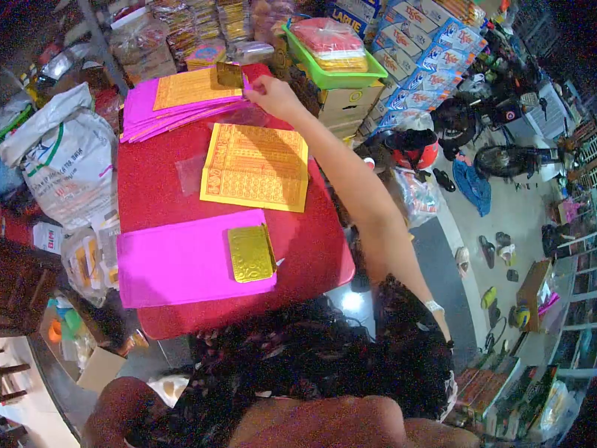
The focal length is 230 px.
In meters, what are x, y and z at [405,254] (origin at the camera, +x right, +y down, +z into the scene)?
(0.156, 0.042, 0.306)

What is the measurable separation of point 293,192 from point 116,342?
97.4 cm

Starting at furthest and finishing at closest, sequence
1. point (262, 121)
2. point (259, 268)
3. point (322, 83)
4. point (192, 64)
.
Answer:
point (192, 64), point (322, 83), point (262, 121), point (259, 268)

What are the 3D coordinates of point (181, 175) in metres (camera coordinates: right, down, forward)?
(-0.234, -0.100, 0.414)

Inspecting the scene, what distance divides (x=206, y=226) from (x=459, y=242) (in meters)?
1.538

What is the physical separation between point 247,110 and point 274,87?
0.120 metres

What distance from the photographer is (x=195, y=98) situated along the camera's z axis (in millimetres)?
412

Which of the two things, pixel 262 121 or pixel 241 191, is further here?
pixel 262 121

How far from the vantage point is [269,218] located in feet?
1.425

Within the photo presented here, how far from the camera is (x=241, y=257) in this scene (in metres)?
0.371

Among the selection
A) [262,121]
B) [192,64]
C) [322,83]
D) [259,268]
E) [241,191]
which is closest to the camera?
[259,268]

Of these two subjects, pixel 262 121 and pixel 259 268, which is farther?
pixel 262 121

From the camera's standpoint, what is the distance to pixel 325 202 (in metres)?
0.458

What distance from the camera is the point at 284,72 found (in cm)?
80.0

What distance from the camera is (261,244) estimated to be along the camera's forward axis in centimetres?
39.1

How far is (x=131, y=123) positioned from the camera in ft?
1.263

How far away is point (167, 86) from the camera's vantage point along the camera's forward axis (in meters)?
0.406

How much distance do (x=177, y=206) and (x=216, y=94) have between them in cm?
25.7

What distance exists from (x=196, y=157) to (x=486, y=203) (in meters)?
2.074

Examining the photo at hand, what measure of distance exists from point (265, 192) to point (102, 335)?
955 mm

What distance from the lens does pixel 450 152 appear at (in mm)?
1413

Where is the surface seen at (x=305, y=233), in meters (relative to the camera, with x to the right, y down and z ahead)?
(0.012, 0.018, 0.434)

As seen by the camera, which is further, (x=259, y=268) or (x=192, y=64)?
(x=192, y=64)
